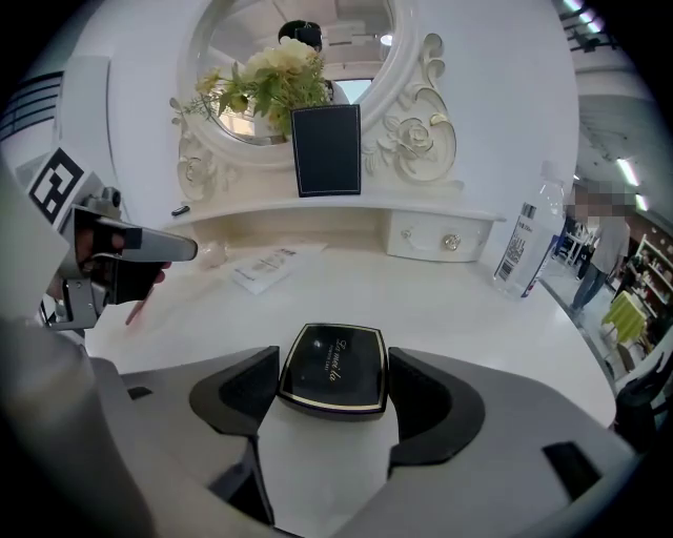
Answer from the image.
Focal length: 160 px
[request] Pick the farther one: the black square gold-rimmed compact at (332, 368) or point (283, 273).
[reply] Point (283, 273).
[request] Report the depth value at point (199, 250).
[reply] 29.4 cm.
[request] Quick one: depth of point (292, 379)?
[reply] 8.2 cm.
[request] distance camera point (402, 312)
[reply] 15.3 cm.
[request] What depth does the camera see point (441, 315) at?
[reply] 14.3 cm.
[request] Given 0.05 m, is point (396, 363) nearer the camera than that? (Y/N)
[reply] N.
